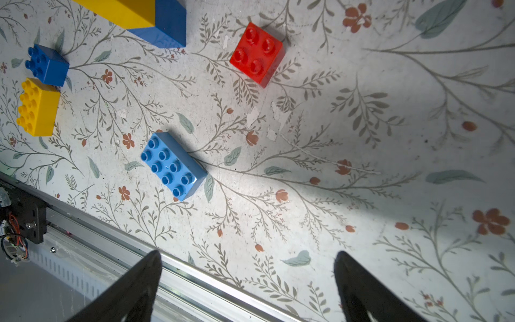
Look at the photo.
[request] If the red square brick seen at <256, 53> and the light blue oblong brick seen at <172, 165> swapped places, which one would move rightward in the picture, the red square brick seen at <256, 53> or the light blue oblong brick seen at <172, 165>?
[reply] the light blue oblong brick
[request] Which direction, right or left in the image, do you nudge the light blue oblong brick seen at <172, 165> to move it nearer the red square brick seen at <256, 53>?
[reply] right
[request] With y measured upward from the image's bottom edge, is the y of the red square brick seen at <256, 53> greater than the y of the light blue oblong brick seen at <172, 165>?
[reply] yes
